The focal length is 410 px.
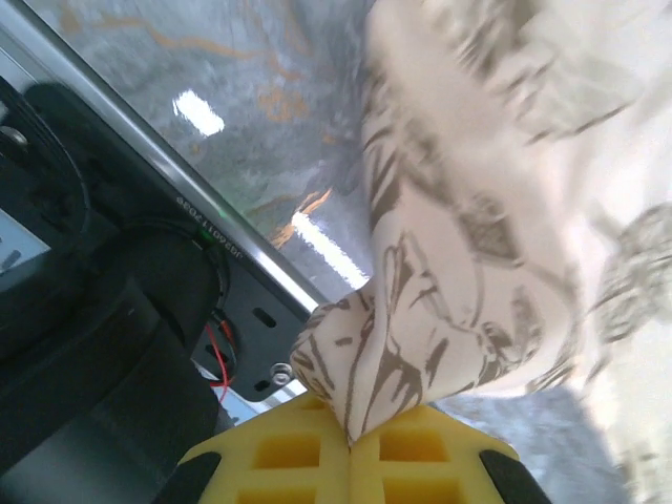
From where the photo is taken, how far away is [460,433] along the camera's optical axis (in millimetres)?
67

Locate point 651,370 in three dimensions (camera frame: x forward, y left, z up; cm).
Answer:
(25.1, -19.1, -7.2)

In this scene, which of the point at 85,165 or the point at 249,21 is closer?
the point at 249,21

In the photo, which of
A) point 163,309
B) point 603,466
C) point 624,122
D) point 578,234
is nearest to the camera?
point 163,309

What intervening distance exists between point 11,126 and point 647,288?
33.6 cm

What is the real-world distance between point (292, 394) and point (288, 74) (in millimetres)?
188

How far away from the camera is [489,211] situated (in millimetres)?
197

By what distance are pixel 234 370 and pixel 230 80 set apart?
0.541 ft

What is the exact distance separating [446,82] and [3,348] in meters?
0.18

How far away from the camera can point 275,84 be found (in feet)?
0.61

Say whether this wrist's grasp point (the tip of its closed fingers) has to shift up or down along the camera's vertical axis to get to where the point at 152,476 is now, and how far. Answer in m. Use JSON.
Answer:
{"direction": "down", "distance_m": 0.024}

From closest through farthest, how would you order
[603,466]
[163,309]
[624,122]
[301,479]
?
[301,479], [163,309], [624,122], [603,466]

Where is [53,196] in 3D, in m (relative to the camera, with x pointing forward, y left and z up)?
(0.203, 0.144, 0.028)

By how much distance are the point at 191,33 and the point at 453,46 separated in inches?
4.48

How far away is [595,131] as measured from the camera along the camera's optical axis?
194 millimetres

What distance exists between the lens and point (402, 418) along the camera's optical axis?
0.07m

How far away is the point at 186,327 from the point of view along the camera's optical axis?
16.9 centimetres

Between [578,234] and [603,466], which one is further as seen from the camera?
[603,466]

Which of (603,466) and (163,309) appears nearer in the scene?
(163,309)

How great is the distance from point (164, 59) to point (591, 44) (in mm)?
188

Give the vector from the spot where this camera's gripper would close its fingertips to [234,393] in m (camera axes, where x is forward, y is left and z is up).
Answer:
(0.172, 0.070, -0.056)

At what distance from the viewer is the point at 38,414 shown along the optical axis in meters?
0.09

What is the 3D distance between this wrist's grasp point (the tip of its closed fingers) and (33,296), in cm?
8.2

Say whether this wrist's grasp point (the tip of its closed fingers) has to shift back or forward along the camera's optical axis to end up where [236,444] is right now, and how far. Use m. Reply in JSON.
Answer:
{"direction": "back", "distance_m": 0.028}

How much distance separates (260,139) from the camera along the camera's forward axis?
196 mm

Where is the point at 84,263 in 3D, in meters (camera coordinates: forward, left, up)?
(0.140, 0.088, -0.004)

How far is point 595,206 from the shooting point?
21.0 cm
